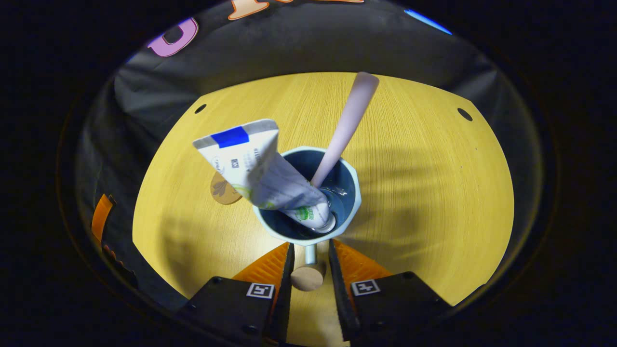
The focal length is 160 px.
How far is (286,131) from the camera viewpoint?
25.8 cm

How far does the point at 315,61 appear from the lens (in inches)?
12.85

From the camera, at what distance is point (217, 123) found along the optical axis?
12.41 inches

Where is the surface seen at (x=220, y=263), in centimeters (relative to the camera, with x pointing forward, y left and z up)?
(17.1, 13.6, -14.9)

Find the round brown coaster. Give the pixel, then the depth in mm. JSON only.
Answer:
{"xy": [222, 189], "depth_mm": 225}

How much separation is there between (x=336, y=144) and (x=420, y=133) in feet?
0.724

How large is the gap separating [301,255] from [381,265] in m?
0.099

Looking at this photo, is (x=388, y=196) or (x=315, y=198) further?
(x=388, y=196)

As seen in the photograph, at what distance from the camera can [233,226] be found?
19.6 cm

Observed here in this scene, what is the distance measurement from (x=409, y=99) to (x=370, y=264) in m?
0.377

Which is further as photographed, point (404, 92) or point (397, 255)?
point (404, 92)

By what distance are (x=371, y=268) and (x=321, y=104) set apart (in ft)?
1.010

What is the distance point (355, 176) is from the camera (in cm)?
10.2

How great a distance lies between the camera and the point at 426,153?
193 mm

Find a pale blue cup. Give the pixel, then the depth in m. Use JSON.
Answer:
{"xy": [355, 195], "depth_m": 0.095}

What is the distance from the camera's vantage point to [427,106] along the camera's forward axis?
0.241m

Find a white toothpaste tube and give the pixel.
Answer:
(261, 168)

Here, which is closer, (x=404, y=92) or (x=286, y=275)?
(x=286, y=275)

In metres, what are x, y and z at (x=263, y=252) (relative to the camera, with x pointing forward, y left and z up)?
(0.174, 0.060, -0.112)

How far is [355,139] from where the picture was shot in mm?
227

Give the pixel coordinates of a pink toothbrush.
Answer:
[347, 125]

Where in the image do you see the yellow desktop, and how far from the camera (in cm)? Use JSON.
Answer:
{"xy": [434, 193], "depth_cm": 16.4}
